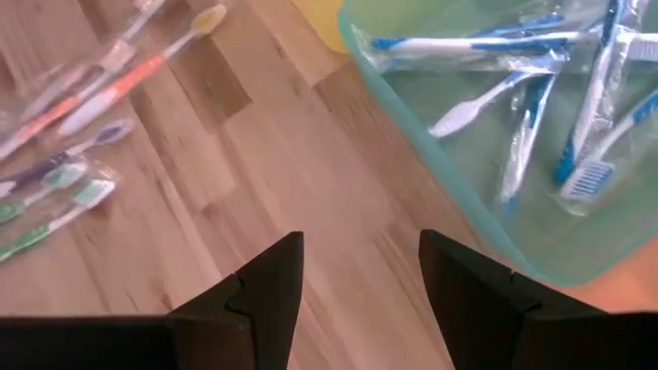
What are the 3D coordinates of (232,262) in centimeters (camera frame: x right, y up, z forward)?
(-7.4, -5.7, 24.0)

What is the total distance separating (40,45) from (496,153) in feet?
1.337

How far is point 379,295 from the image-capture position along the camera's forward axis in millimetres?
219

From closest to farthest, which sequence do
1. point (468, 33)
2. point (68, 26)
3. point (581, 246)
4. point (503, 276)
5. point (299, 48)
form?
point (503, 276), point (581, 246), point (468, 33), point (299, 48), point (68, 26)

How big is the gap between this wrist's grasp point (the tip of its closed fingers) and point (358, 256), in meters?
0.121

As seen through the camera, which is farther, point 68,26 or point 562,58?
point 68,26

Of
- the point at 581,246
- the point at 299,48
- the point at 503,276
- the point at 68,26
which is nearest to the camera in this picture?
the point at 503,276

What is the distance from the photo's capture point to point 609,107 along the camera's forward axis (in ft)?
0.644

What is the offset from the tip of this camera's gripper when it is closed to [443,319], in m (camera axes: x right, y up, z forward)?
(0.018, -0.018, -0.020)

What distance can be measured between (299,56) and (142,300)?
22.1 cm

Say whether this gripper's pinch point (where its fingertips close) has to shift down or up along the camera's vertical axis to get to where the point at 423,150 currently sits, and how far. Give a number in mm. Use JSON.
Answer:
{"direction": "up", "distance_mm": 42}

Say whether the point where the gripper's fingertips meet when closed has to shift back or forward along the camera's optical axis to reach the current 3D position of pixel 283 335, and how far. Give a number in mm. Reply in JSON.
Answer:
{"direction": "back", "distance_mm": 30}

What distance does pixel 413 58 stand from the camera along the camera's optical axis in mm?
209

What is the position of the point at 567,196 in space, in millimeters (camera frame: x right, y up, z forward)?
(142, -8, 203)

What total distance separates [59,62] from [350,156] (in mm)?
286

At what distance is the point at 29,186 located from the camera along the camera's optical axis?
27.8 cm

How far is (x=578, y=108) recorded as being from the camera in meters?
0.216

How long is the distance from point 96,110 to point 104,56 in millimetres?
53

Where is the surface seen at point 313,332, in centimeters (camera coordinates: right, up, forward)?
(-1.5, -9.9, 22.2)

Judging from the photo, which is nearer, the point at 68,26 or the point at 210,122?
the point at 210,122

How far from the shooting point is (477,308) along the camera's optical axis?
0.072m

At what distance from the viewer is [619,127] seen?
20.5 cm

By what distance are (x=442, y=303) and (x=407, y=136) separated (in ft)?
0.530

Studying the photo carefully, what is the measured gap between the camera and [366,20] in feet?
0.702

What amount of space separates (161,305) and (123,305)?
0.032 metres

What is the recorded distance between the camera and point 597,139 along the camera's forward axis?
0.203 m
